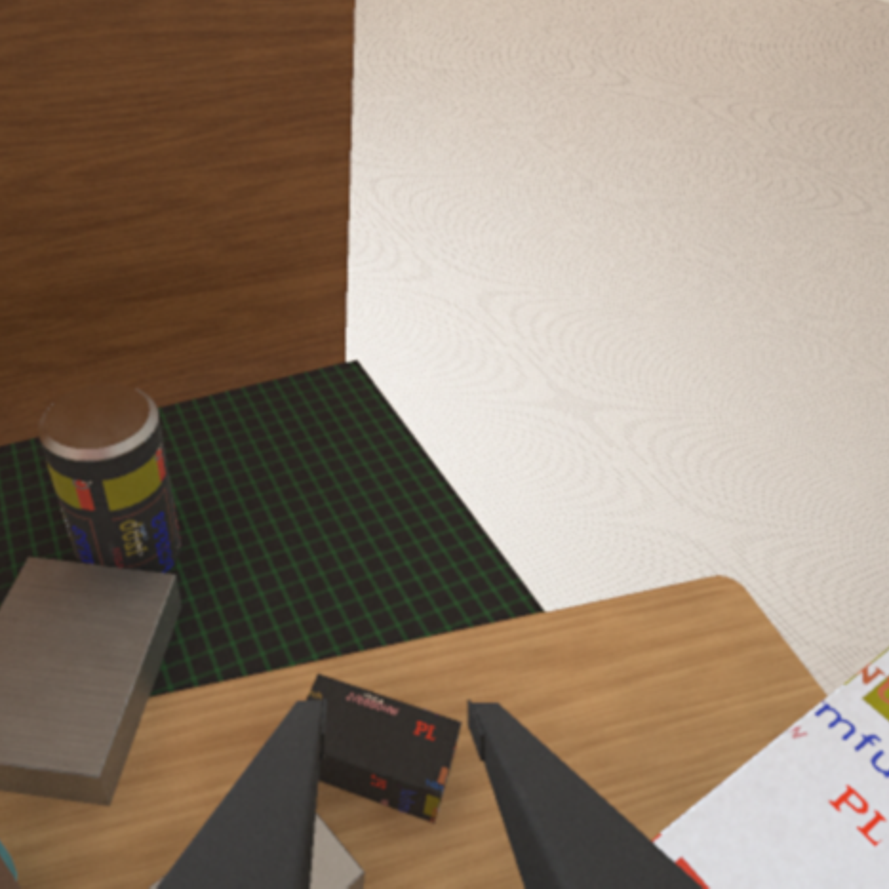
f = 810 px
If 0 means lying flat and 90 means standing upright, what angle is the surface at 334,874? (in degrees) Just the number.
0
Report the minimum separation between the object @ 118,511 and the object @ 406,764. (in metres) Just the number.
0.135
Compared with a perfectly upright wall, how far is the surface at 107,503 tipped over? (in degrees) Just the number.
0
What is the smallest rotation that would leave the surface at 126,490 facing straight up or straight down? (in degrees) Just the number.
90
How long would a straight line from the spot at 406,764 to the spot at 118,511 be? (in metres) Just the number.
0.212
